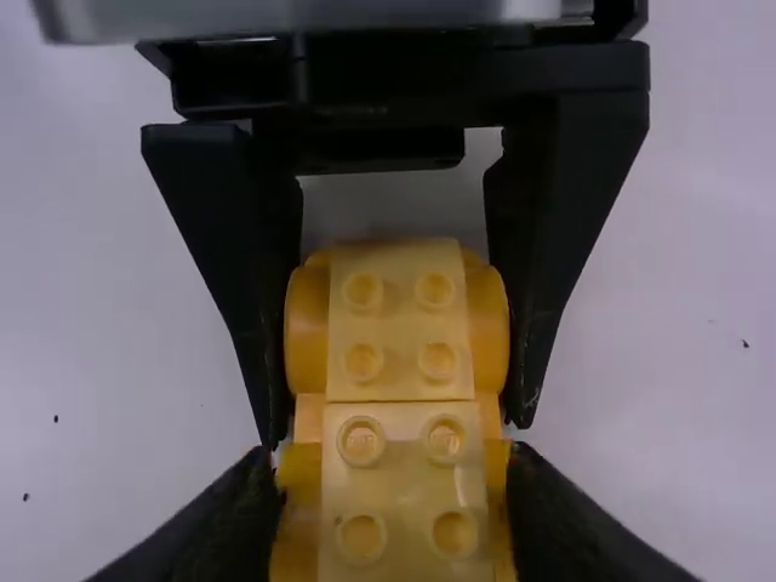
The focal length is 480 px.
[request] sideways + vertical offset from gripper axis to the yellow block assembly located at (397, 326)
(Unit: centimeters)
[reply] 0.1 right, 2.3 up
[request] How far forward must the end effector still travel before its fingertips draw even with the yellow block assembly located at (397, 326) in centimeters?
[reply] 1.9
